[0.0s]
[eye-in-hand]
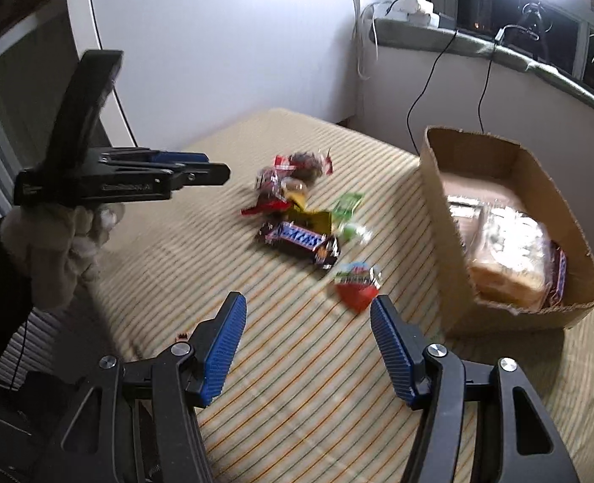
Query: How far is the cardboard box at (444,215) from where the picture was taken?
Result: Approximately 199mm
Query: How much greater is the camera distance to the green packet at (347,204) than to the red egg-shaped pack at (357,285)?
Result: Approximately 77mm
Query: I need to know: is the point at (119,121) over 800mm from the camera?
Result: No
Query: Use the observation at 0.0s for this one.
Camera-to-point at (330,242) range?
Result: Approximately 246mm
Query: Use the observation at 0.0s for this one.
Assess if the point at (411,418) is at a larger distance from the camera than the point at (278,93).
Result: No
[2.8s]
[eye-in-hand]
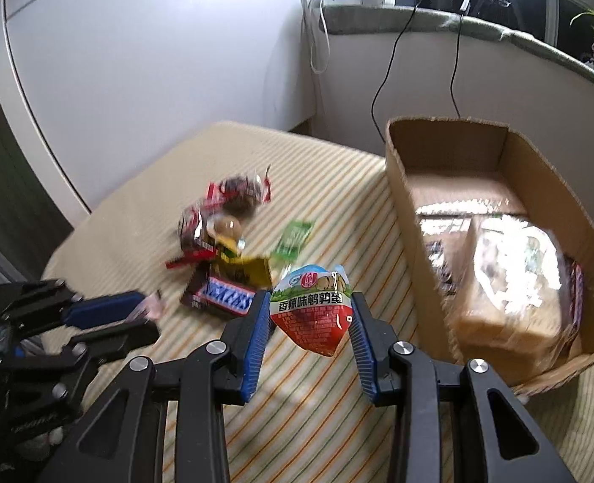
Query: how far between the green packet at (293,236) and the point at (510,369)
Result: Approximately 207mm
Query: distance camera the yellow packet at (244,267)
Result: Approximately 197mm
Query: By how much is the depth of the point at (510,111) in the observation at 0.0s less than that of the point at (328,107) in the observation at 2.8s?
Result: 258mm
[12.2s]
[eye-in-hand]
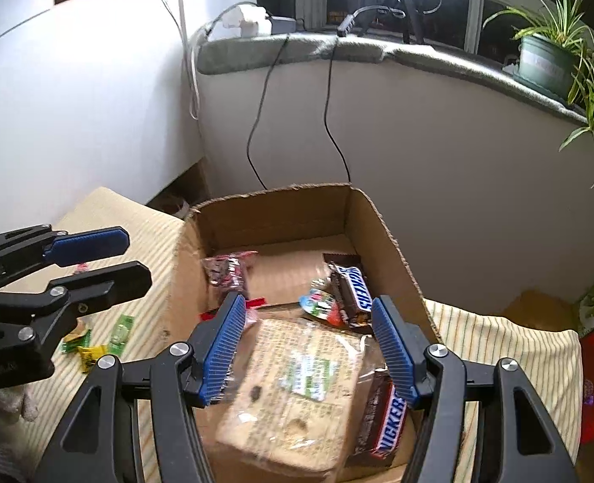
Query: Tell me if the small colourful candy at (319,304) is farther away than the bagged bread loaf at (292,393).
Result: Yes
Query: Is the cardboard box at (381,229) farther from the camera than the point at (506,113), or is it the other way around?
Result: The point at (506,113)
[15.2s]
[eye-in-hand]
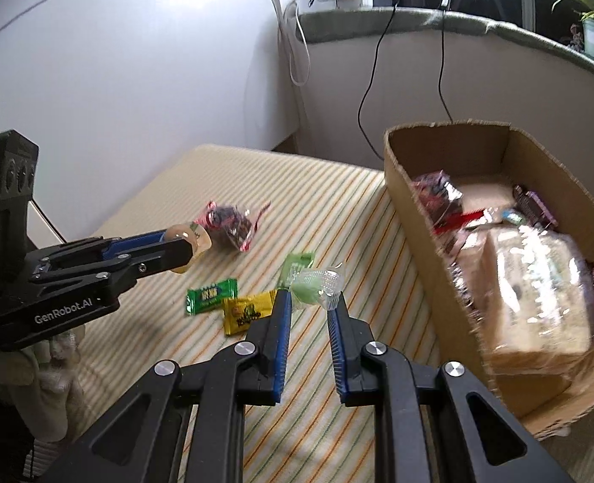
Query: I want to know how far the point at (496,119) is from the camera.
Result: Approximately 353mm
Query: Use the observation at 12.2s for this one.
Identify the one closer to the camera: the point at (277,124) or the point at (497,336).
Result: The point at (497,336)
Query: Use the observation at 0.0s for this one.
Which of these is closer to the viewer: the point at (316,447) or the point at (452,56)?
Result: The point at (316,447)
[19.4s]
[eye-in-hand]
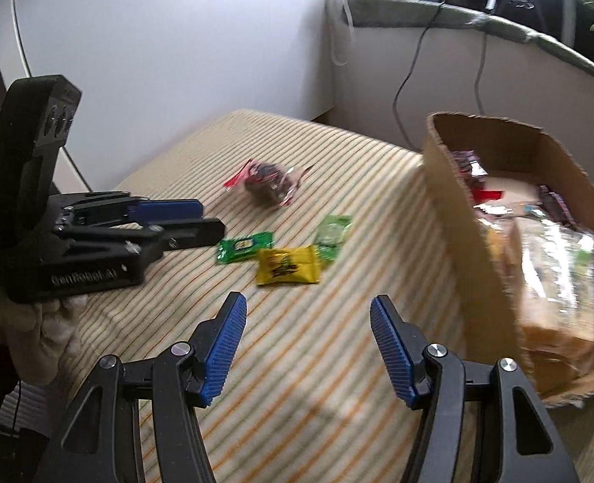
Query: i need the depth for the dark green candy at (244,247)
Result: Approximately 210mm
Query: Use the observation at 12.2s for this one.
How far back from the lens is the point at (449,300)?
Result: Approximately 625mm
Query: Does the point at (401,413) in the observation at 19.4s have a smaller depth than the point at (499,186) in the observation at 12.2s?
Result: Yes
